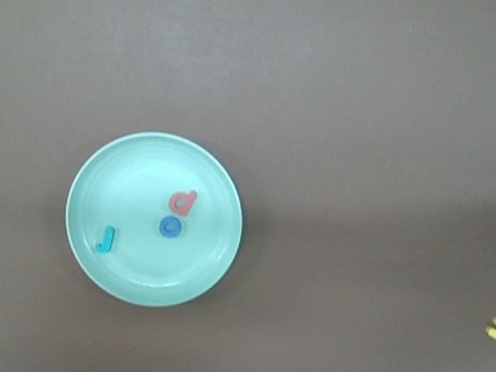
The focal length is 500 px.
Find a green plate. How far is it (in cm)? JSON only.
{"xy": [172, 248], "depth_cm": 58.6}
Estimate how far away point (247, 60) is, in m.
0.538
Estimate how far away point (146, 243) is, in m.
0.586
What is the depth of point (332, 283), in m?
0.603
